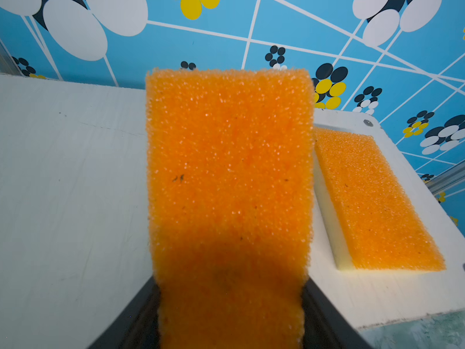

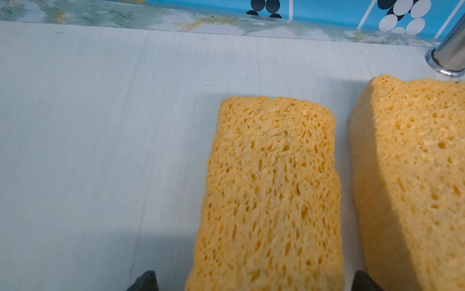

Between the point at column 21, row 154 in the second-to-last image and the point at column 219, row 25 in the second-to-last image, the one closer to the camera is the point at column 21, row 154 in the second-to-last image.
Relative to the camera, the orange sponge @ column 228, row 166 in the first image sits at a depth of 0.08 m.
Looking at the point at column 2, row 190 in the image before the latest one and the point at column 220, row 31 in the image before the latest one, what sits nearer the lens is the point at column 2, row 190 in the image before the latest one.
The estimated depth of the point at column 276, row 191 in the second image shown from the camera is 0.09 m.
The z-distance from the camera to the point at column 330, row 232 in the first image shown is 0.15 m.
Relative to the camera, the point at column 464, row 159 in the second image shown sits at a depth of 0.10 m.
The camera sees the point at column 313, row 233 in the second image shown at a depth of 0.08 m.
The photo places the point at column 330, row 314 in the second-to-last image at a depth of 0.07 m.
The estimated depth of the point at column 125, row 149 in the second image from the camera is 0.14 m.
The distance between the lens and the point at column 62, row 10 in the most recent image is 0.31 m.
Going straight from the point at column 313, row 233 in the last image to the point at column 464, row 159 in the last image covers 0.08 m.
